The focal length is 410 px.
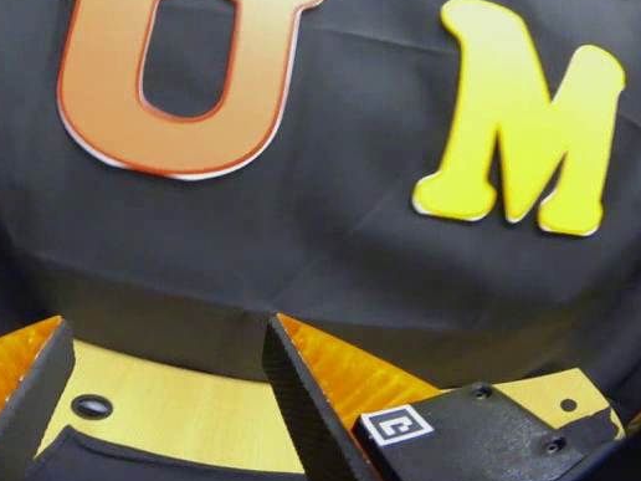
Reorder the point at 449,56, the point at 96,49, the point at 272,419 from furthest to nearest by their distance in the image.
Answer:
the point at 272,419
the point at 449,56
the point at 96,49

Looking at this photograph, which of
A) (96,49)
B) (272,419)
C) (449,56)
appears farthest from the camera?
(272,419)

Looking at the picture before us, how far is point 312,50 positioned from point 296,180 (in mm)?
155

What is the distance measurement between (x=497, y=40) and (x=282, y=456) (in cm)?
60.4

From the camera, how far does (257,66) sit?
361 millimetres

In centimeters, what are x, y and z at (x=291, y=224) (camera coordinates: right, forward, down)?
(-3.1, 41.7, -1.9)

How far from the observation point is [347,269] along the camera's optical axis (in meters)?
0.448

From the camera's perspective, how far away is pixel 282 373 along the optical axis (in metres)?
0.129

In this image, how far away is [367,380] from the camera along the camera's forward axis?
0.366 feet

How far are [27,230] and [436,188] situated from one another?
47.0cm

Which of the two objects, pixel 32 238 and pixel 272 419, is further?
pixel 272 419

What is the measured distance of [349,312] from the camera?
473 millimetres

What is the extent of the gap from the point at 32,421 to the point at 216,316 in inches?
14.77

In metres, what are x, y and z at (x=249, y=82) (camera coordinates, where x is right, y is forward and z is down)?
(-0.065, 0.364, -0.178)

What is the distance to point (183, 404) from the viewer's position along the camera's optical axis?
1.533ft

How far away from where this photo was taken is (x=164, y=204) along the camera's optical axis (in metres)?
0.386

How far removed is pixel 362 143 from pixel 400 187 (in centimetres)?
6.8

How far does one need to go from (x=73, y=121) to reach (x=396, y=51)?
1.190 ft

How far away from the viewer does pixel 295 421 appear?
4.42 inches

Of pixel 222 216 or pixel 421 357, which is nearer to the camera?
pixel 222 216

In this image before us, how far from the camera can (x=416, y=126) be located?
0.408m

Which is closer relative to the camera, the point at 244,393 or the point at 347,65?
the point at 347,65

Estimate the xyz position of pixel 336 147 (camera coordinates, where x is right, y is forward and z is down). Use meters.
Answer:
(0.018, 0.399, -0.106)
